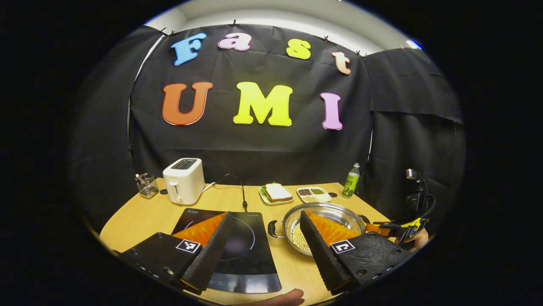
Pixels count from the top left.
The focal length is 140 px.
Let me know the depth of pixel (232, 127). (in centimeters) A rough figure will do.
Somewhere near 71 centimeters.
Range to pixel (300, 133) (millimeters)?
796 millimeters.
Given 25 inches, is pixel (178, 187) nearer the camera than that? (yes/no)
yes
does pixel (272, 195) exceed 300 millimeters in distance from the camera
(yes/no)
yes
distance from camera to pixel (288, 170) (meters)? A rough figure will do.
Somewhere near 0.83 meters.
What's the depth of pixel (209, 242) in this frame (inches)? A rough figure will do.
Its depth is about 3 inches.
